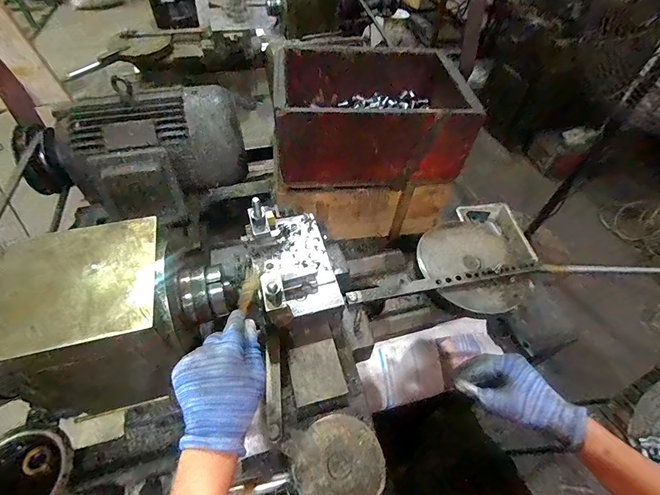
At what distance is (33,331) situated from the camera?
332 mm

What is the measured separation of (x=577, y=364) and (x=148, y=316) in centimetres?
185.4

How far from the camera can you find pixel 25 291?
35.9 cm

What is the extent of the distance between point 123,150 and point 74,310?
32.8 centimetres

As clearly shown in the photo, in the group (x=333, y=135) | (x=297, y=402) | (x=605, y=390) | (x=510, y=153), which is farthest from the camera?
(x=510, y=153)

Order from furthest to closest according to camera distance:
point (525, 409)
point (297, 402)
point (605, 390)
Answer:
point (605, 390)
point (297, 402)
point (525, 409)

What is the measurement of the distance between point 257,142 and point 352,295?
70.9 cm

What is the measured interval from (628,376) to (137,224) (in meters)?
2.000

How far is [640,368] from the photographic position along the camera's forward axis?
59.65 inches

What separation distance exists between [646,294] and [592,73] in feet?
3.592

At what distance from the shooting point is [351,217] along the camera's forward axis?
72.6 cm

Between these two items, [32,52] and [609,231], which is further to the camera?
[609,231]

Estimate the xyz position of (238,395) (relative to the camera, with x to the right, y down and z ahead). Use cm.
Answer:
(-8.4, 13.6, 31.4)

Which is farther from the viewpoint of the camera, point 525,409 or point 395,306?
point 395,306

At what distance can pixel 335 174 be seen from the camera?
2.116 ft

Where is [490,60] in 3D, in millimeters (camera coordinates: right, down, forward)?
(1046, -1217, 2225)

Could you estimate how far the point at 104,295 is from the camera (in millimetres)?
363

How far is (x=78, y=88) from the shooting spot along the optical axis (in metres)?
1.138

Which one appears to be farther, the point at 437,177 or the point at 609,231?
the point at 609,231

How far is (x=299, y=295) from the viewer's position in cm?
48.0

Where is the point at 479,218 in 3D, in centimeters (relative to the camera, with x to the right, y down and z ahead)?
(36.5, -7.2, 83.6)

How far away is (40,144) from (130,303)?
0.448 metres

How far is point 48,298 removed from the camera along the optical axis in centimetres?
35.7
